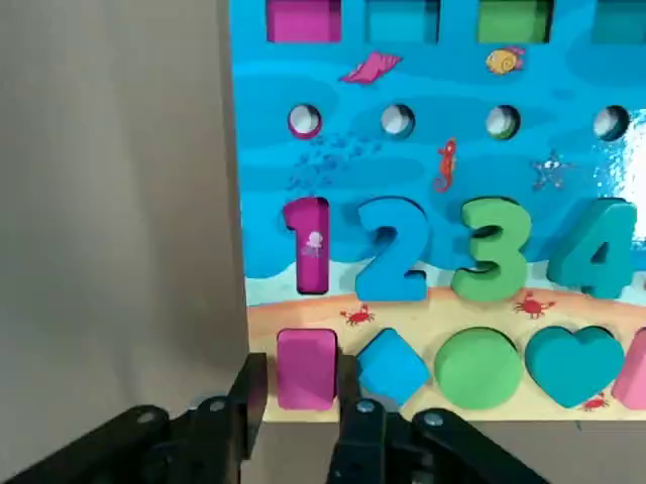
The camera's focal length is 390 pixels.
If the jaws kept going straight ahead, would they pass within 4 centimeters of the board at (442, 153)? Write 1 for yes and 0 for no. 0
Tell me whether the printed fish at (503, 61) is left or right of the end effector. right
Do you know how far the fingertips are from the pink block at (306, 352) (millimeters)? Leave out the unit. 11
